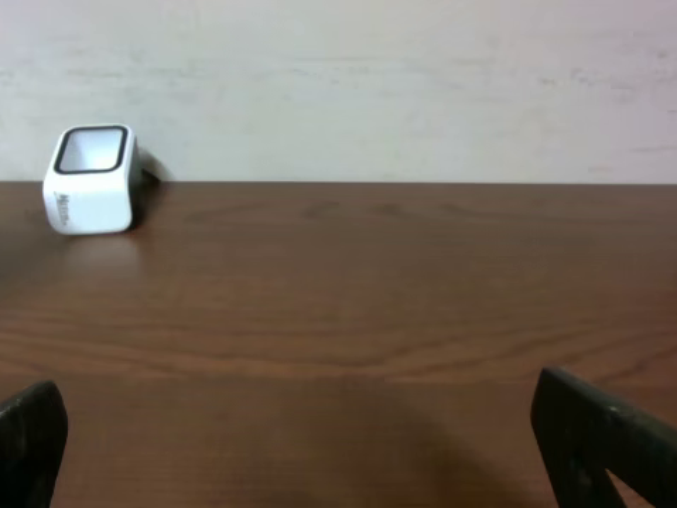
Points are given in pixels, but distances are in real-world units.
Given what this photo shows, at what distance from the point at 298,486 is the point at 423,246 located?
11.17 inches

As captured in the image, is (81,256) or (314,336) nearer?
(314,336)

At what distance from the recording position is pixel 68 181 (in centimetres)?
43.5

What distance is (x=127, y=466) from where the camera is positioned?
0.826 feet

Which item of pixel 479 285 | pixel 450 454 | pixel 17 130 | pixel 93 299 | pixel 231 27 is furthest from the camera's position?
pixel 17 130

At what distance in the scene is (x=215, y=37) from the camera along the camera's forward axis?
19.94 inches

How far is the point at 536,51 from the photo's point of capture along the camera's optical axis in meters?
0.540

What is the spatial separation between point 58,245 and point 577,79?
608 millimetres

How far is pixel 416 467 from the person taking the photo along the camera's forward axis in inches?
10.50

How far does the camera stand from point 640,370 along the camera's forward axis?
1.138 feet

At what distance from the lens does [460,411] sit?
304 millimetres

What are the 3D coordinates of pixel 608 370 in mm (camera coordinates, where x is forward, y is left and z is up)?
(345, -190, -82)

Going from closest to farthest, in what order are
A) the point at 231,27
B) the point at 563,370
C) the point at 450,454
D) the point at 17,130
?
the point at 450,454 < the point at 563,370 < the point at 231,27 < the point at 17,130

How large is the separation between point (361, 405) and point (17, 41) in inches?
21.77

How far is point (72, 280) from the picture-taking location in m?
0.399

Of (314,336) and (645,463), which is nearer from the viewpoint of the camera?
(645,463)

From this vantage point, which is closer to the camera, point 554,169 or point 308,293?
point 308,293

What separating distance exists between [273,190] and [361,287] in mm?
229

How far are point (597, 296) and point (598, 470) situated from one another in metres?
0.379

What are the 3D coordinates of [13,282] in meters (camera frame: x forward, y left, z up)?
(0.392, 0.300, -0.026)

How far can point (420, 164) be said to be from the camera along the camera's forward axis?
1.975 ft

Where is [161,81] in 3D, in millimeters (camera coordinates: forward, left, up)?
(527, 211, 207)

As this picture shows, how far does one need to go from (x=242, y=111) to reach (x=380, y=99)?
0.168 metres
